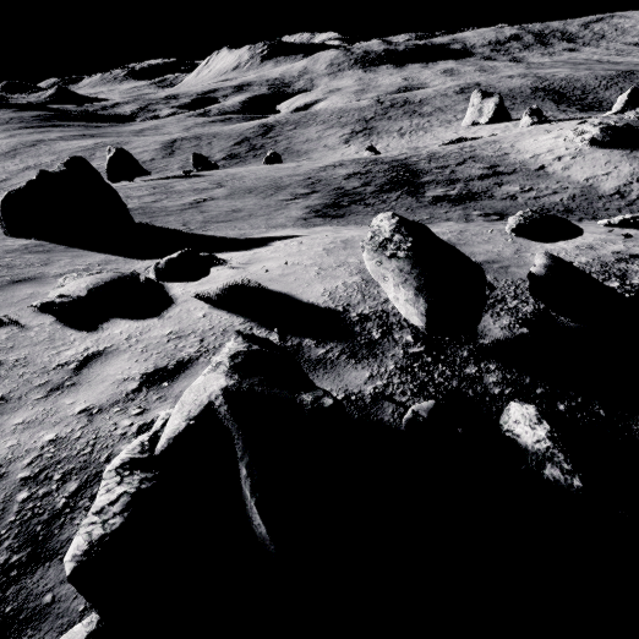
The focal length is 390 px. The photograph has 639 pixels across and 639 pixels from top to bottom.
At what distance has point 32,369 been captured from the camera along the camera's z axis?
3962 mm

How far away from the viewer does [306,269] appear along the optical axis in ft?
22.1

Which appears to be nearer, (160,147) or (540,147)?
(540,147)

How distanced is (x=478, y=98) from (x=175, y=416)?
71.2 m

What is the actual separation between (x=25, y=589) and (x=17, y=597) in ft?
0.15

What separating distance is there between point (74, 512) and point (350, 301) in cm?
385

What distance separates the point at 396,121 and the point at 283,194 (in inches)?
2551

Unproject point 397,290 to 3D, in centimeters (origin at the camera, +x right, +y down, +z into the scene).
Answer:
(80, -30, 416)

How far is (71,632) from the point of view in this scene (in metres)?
1.61

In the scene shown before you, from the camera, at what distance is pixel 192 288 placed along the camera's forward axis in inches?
245

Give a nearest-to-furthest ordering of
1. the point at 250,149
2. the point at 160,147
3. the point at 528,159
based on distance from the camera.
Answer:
the point at 528,159 < the point at 250,149 < the point at 160,147

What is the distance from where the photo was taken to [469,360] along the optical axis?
386 centimetres

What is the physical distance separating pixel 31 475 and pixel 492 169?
25934mm

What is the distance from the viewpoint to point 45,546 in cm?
219

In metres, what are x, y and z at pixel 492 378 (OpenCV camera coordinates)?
(1.53, 0.53, 3.59)

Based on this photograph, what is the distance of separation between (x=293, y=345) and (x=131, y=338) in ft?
6.54

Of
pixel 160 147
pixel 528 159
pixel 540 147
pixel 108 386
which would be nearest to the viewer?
pixel 108 386

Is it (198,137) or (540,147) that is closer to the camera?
(540,147)

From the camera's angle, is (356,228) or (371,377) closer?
(371,377)

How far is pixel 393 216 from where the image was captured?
5064 mm

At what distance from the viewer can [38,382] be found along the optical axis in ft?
12.2

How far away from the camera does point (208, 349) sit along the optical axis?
4.20 meters

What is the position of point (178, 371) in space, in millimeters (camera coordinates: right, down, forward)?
(-1411, 519, 3794)
